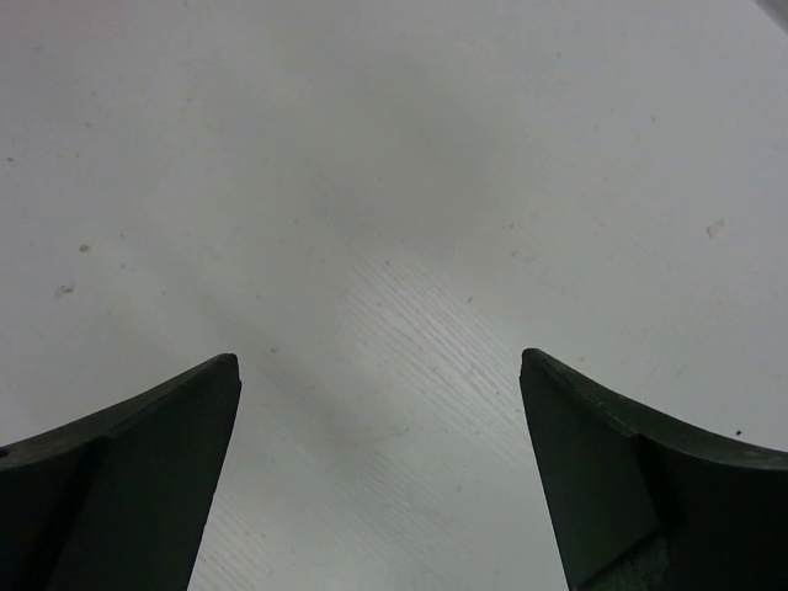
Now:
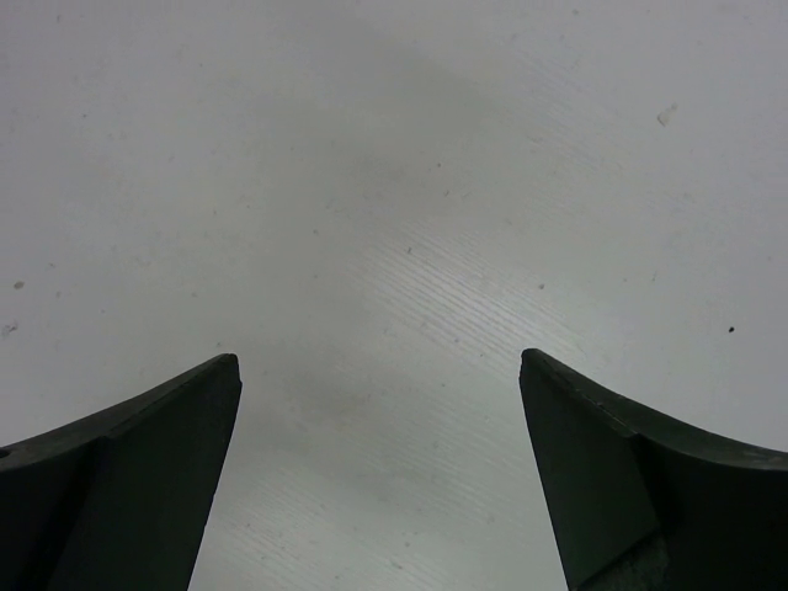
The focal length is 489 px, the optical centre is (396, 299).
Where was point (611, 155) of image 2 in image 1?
[662, 253]
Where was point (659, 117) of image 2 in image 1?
[708, 228]
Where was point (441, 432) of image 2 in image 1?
[467, 478]
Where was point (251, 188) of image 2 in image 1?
[335, 207]
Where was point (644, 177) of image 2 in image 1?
[687, 279]
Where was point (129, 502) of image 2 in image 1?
on the gripper
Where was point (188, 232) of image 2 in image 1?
[266, 234]
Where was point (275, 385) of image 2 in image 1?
[319, 402]
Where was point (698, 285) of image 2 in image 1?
[717, 386]
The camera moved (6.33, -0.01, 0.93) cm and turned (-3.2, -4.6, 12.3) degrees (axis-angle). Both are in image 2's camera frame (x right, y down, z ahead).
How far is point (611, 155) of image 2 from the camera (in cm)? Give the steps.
Same point in image 1: (662, 253)
Lens distortion: small
With the camera's turn undone = (662, 253) rotated by (3.2, 4.6, -12.3) degrees = (698, 159)
Parallax in x = 698 - 611 = 87 px
Pixels from centre = 698 - 396 = 302 px
Depth = (focal length * move right - pixels from centre * move ahead) / parallax = (489 * 6.33 - 302 * 0.93) / 87 = (3095.37 - 280.86) / 87 = 2814.51 / 87 = 32.4 cm
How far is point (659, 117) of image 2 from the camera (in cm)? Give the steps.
Same point in image 1: (708, 228)
Lens distortion: small
With the camera's turn undone = (708, 228) rotated by (3.2, 4.6, -12.3) degrees = (744, 121)
Parallax in x = 744 - 659 = 85 px
Pixels from centre = 744 - 396 = 348 px
Depth = (focal length * move right - pixels from centre * move ahead) / parallax = (489 * 6.33 - 348 * 0.93) / 85 = (3095.37 - 323.64) / 85 = 2771.73 / 85 = 32.6 cm
